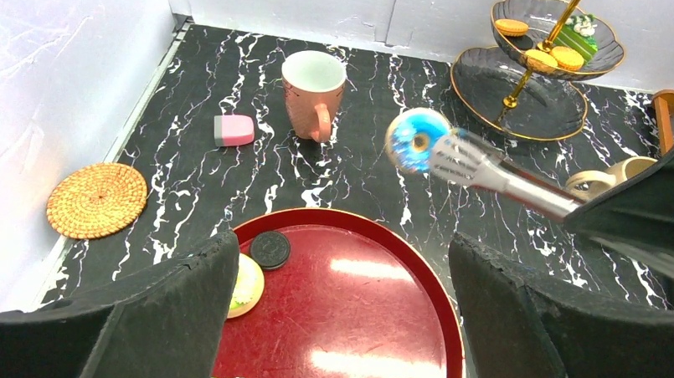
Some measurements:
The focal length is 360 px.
Q: If a tool sweeps the beige mug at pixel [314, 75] rightward in the camera image, does the beige mug get closer to the blue donut?
A: Yes.
Q: In which direction, rightward or leftward from the camera, would a sideways sweep of the blue donut bring it into contact with the beige mug?
A: Leftward.
